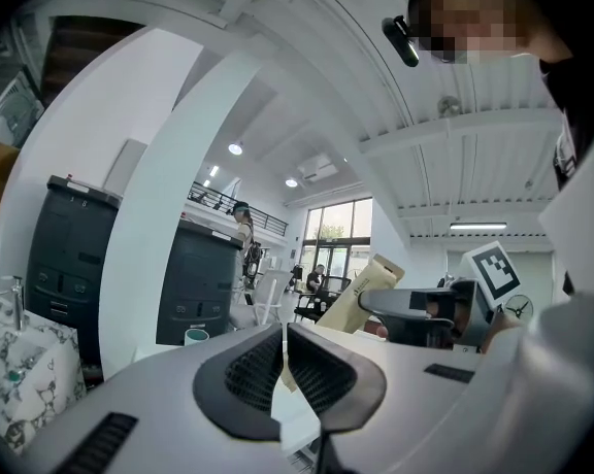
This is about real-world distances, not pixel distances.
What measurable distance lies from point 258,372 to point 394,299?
0.15 meters

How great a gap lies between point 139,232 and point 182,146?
339 millimetres

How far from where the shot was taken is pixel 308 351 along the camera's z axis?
73mm

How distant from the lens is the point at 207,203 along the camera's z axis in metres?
5.45

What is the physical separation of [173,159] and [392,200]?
3.04 m

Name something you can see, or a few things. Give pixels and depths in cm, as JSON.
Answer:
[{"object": "packet", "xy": [365, 288], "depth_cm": 18.5}]

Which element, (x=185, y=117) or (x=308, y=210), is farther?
(x=308, y=210)

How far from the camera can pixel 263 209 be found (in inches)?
260.89

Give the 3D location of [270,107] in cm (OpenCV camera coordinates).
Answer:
(-65.9, -359.3, 361.3)

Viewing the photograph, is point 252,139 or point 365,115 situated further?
point 252,139

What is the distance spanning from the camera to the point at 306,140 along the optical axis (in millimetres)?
4564

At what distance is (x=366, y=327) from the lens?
6.236 feet

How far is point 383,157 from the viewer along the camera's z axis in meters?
1.87

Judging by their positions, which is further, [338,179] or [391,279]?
[338,179]

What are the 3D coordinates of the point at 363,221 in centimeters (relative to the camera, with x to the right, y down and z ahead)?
(237.3, -58.4, 538.8)

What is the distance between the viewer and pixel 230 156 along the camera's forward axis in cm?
532.1

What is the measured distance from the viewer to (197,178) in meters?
5.18

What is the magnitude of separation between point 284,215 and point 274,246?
1.55m
